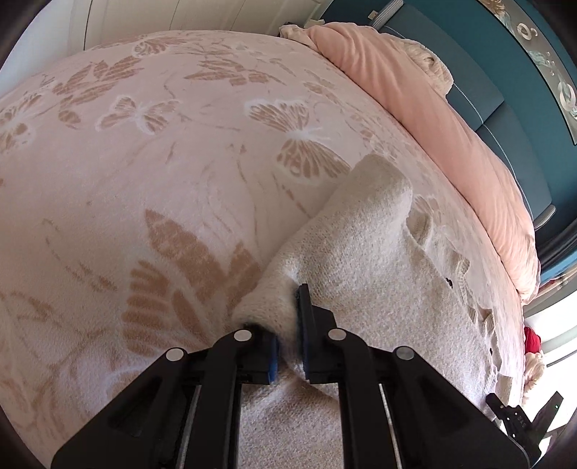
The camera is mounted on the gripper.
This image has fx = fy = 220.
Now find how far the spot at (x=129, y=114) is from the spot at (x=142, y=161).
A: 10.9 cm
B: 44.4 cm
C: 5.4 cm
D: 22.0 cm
C
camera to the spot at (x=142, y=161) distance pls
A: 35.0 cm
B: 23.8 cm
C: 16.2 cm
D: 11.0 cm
D
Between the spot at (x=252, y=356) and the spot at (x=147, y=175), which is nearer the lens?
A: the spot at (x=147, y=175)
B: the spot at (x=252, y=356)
B
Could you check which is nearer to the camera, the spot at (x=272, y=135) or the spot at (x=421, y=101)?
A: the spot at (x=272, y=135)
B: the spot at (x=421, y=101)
A
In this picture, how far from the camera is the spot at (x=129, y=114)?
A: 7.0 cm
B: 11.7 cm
B
